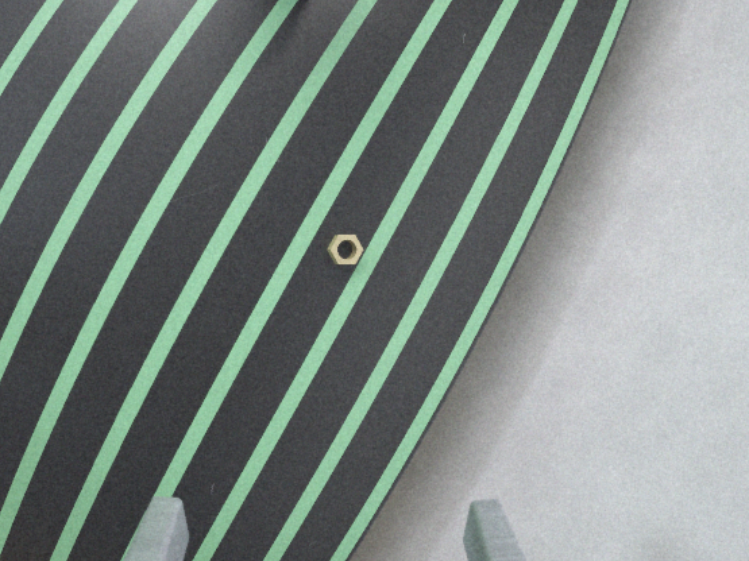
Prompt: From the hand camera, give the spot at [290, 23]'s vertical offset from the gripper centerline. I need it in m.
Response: up: 0.144 m

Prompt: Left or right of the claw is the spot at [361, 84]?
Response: right

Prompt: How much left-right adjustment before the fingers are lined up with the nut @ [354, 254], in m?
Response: right: 0.014 m

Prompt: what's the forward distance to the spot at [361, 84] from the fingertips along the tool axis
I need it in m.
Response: 0.220 m

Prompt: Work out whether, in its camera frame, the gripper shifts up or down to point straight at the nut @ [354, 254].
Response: up

